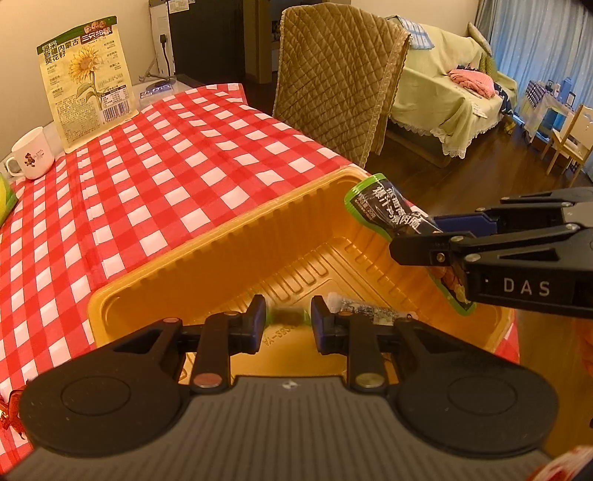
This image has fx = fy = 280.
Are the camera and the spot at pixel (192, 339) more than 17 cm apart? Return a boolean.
False

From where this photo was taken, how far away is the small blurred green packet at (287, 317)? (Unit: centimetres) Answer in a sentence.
Its depth is about 23.5 cm.

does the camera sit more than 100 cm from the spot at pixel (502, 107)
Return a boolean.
True

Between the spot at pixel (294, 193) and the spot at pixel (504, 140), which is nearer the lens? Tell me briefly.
the spot at pixel (294, 193)

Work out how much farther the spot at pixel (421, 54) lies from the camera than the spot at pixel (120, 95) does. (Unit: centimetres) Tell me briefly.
113.5 cm behind.

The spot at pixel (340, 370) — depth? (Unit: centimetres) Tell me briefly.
About 20.6 cm.

